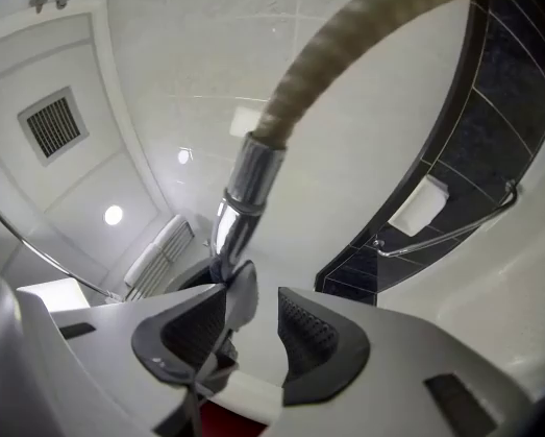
The surface at <302, 175> and the surface at <336, 260> differ in depth, and the closer of them is the surface at <302, 175>.
The surface at <123, 269> sits 79.3 cm from the camera.
The straight-line distance between the surface at <336, 260> and the surface at <343, 183> is 50.3 cm.
